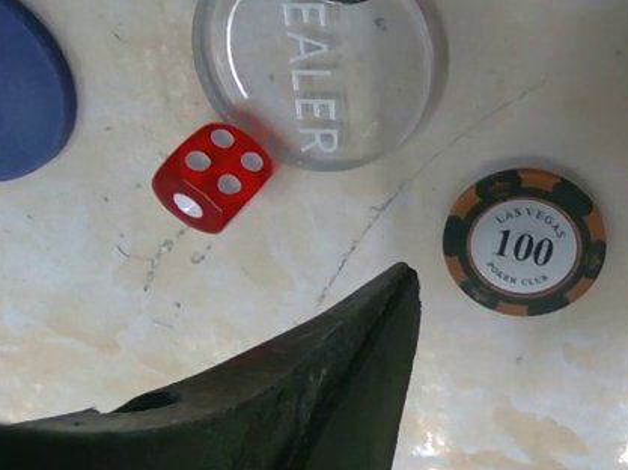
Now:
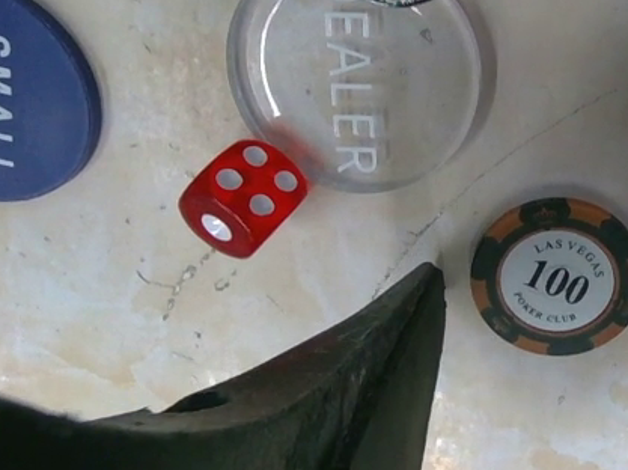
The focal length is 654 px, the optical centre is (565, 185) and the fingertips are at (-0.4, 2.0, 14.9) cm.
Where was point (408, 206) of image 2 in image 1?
[369, 183]
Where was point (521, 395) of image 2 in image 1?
[482, 357]
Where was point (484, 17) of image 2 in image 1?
[434, 5]
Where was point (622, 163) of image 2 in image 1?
[572, 140]
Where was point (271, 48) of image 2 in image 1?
[235, 37]
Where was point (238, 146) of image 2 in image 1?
[206, 130]
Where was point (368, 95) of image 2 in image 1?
[327, 80]
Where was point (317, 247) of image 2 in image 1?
[286, 221]
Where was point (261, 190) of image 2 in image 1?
[228, 170]
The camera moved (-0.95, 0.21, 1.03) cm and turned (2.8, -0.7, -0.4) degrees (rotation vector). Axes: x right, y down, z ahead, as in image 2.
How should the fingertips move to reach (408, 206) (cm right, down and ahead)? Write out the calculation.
In image 1: (369, 183)
Lens distortion: small
Corrected for the turn = (369, 183) rotated by (-2.8, 0.7, 0.4) degrees = (377, 214)
Disparity in x = 377 - 408 = -31 px
Pixels from centre = 377 - 565 = -188 px
Depth = (focal length × move right - pixels from centre × move ahead) / disparity = (654 × (-0.95) - (-188) × 1.03) / (-31) = (-621.3 - (-193.64)) / (-31) = -427.66 / (-31) = 13.8 cm
Right of the camera = (x - centre x) × depth / focal length = (408 - 565) × 13.8 / 654 = -3.3 cm
Down from the camera = (y - centre y) × depth / focal length = (206 - 185) × 13.8 / 654 = 0.4 cm
Offset = (right, down, depth) - fingertips = (-3.3, 0.4, 13.8) - (-0.4, 2.0, 14.9) = (-2.9, -1.6, -1.1) cm
Between the fingers? no
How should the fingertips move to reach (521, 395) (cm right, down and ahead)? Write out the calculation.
In image 1: (482, 357)
Lens distortion: small
Corrected for the turn = (482, 357) rotated by (-2.8, 0.7, 0.4) degrees = (488, 391)
Disparity in x = 488 - 521 = -33 px
Pixels from centre = 488 - 565 = -77 px
Depth = (focal length × move right - pixels from centre × move ahead) / disparity = (654 × (-0.95) - (-77) × 1.03) / (-33) = (-621.3 - (-79.31)) / (-33) = -541.99 / (-33) = 16.4 cm
Right of the camera = (x - centre x) × depth / focal length = (521 - 565) × 16.4 / 654 = -1.1 cm
Down from the camera = (y - centre y) × depth / focal length = (395 - 185) × 16.4 / 654 = 5.3 cm
Offset = (right, down, depth) - fingertips = (-1.1, 5.3, 16.4) - (-0.4, 2.0, 14.9) = (-0.7, 3.3, 1.5) cm
Between the fingers? no
